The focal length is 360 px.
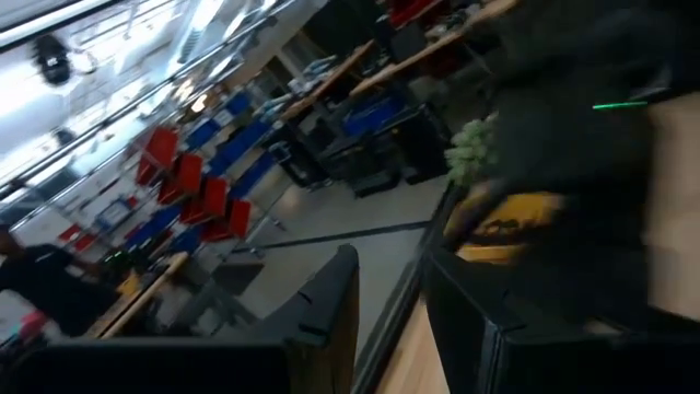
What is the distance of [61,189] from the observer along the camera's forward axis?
13.693ft

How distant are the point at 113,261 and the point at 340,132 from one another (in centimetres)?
227.4

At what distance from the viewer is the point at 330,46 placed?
4.36 m

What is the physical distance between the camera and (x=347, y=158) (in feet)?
10.45

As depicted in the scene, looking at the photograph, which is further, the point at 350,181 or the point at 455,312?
the point at 350,181

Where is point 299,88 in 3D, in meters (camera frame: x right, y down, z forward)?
(-0.581, -1.223, 3.866)

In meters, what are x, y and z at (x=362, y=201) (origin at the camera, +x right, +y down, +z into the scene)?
(0.094, 0.016, 3.268)

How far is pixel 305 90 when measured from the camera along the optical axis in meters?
3.75

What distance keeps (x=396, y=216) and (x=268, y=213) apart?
2084 mm

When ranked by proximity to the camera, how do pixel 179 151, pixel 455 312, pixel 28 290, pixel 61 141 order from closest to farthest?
pixel 455 312 → pixel 28 290 → pixel 179 151 → pixel 61 141

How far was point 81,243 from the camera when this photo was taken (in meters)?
3.88

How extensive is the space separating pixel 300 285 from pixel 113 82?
148.53 inches

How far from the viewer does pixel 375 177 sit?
3.15 meters

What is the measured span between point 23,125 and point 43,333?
8.825 ft

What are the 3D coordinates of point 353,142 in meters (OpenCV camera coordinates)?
(0.013, -0.487, 3.013)

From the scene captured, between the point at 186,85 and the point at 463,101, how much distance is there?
3.92m

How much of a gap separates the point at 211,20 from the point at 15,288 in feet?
12.92

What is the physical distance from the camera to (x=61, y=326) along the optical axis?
2484 mm

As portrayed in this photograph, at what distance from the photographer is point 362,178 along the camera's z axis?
128.30 inches

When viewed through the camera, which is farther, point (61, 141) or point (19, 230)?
point (61, 141)

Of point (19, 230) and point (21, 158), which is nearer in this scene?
point (19, 230)

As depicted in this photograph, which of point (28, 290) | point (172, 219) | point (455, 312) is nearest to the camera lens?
point (455, 312)

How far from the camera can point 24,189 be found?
3974 millimetres
